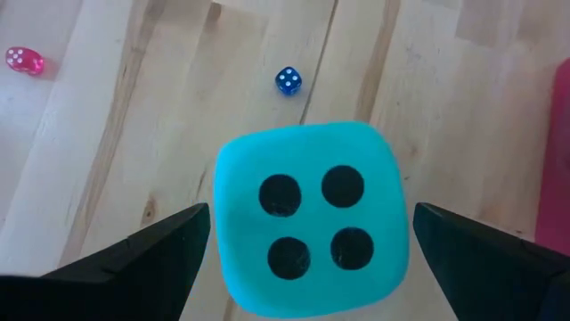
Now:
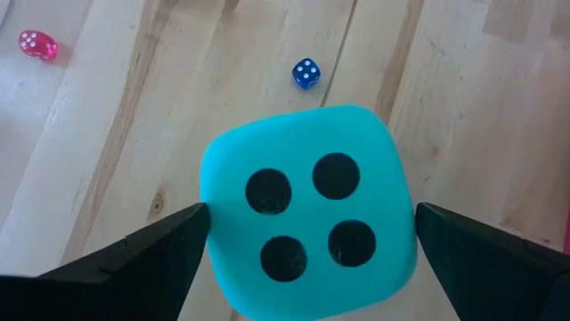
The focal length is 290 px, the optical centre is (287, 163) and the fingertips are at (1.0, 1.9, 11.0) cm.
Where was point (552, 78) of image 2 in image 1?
[520, 79]
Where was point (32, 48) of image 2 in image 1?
[19, 64]
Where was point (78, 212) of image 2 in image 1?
[73, 219]
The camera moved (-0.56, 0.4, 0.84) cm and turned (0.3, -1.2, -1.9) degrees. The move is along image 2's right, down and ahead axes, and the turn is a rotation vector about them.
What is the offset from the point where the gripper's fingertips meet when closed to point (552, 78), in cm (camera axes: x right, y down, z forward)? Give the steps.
Same point in image 1: (520, 79)
Lens distortion: small
Corrected for the turn = (520, 79) rotated by (-0.3, 1.2, 1.9) degrees = (533, 87)
Shift in x = 533 − 552 = -19 px
Pixels from centre = 533 − 287 = 246 px
Depth = (focal length × move right − pixels from centre × move ahead) / shift = (290 × (-0.56) − 246 × 0.84) / (-19) = (-162.4 − 206.64) / (-19) = -369.04 / (-19) = 19.4 cm
Right of the camera ≈ 18.0 cm
Down from the camera ≈ -5.7 cm
Offset = (right, down, depth) − fingertips = (18.0, -5.7, 19.4) − (1.0, 1.9, 11.0) = (17.0, -7.6, 8.4) cm
Between the fingers? no
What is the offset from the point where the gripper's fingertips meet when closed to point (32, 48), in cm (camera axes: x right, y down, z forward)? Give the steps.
Same point in image 1: (19, 64)
Lens distortion: small
Corrected for the turn = (19, 64) rotated by (-0.3, 1.2, 1.9) degrees = (34, 59)
Shift in y = 59 − 48 = 11 px
Pixels from centre = 59 − 163 = -104 px
Depth = (focal length × move down − pixels from centre × move ahead) / shift = (290 × 0.4 − (-104) × 0.84) / 11 = (116 − (-87.36)) / 11 = 203.36 / 11 = 18.5 cm
Right of the camera ≈ -16.5 cm
Down from the camera ≈ -7.4 cm
Offset = (right, down, depth) − fingertips = (-16.5, -7.4, 18.5) − (1.0, 1.9, 11.0) = (-17.5, -9.3, 7.5) cm
Between the fingers? no
